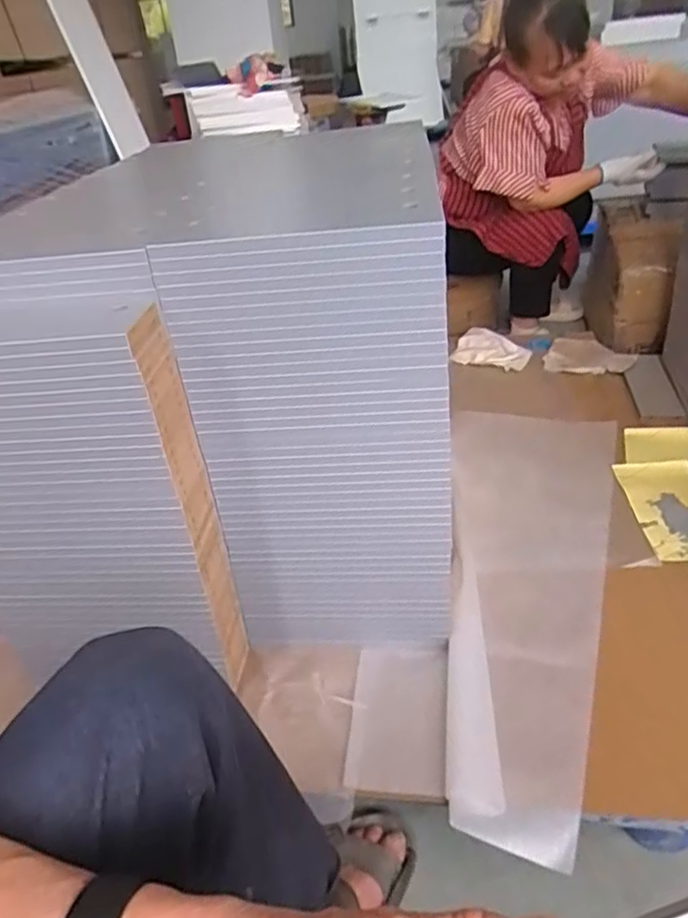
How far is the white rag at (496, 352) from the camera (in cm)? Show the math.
Edges: (456, 344), (531, 355)
Real size ≈ 17.8 cm
Size in pixels = sqrt((531 - 456)^2 + (355 - 344)^2) = 76 px
Focal length ≈ 650 px
Depth = focal length * real size / size in pixels = 650 * 17.8 / 76 = 152.2 cm
